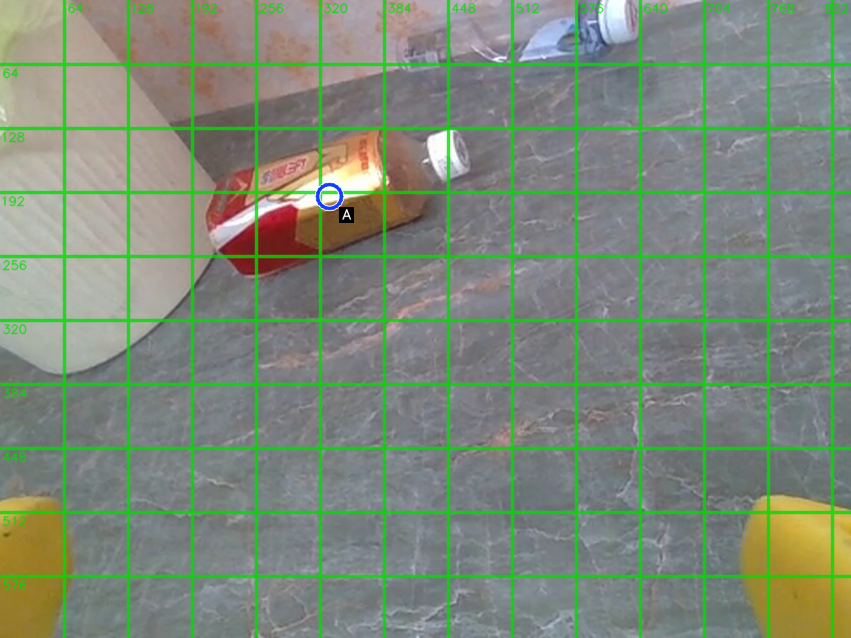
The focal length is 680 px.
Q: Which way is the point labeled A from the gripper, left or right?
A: For the point labeled A, it's left.
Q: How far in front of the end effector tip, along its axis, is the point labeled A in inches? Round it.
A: Roughly 13 inches ahead of the tips.
